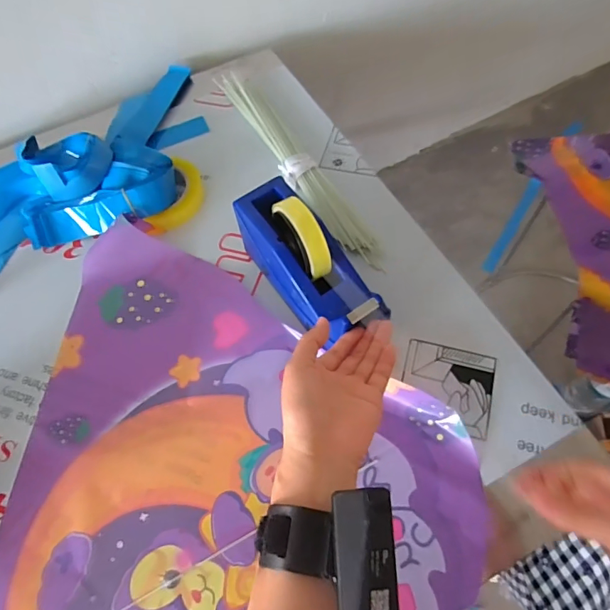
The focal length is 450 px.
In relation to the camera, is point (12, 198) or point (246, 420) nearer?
point (246, 420)

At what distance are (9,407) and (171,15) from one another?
661mm

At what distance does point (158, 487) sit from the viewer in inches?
17.77

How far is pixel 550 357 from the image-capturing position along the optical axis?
101.9 cm

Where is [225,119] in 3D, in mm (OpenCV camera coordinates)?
(-122, -283, 686)

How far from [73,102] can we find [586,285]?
0.79 m

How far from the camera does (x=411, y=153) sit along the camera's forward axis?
4.226 ft

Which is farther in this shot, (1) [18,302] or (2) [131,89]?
(2) [131,89]

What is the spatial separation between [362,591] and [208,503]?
24.6 cm

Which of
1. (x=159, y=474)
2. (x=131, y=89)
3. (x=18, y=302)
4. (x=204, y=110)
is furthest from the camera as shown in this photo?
(x=131, y=89)

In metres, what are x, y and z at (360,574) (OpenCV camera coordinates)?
(0.029, 0.141, 0.235)

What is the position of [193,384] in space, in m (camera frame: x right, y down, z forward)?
(-0.124, 0.089, 0.498)

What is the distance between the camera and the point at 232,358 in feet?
1.65

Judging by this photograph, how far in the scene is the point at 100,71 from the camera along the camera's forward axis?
720 mm

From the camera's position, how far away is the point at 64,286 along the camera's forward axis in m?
0.56

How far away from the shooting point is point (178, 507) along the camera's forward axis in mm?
441

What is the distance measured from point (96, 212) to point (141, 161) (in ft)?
0.31

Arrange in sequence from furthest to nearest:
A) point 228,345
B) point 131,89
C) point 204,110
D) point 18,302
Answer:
point 131,89 → point 204,110 → point 18,302 → point 228,345

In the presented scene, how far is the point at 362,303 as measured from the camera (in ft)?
1.35

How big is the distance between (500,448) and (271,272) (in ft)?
0.97

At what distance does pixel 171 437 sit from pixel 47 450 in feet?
0.43

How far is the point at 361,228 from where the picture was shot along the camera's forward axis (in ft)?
1.84

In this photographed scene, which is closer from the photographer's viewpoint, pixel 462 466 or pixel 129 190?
pixel 462 466
